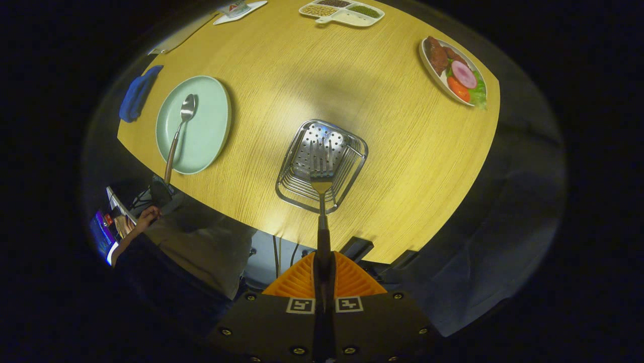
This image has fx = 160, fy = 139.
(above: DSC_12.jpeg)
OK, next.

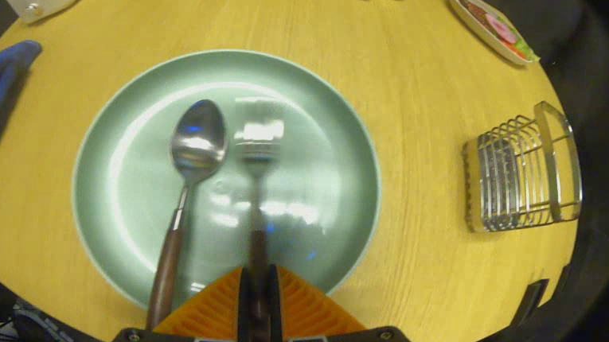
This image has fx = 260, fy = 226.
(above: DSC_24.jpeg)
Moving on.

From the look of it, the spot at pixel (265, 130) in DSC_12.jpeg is 240 millimetres from the camera.
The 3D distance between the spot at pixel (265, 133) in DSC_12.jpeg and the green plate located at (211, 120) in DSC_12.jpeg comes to 112 millimetres.
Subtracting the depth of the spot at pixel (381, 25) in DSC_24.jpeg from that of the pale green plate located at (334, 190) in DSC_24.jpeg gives -74 millimetres.
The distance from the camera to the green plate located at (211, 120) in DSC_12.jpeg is 217 millimetres.
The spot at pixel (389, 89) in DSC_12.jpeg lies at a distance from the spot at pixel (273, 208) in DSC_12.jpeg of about 324 millimetres.
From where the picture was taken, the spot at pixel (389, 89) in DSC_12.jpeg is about 214 millimetres away.
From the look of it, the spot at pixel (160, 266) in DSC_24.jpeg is 125 millimetres from the camera.
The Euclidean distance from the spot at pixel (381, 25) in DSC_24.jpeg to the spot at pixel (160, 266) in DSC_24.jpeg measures 343 millimetres.
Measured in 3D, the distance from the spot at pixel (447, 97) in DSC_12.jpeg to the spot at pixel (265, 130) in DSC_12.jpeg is 358 millimetres.
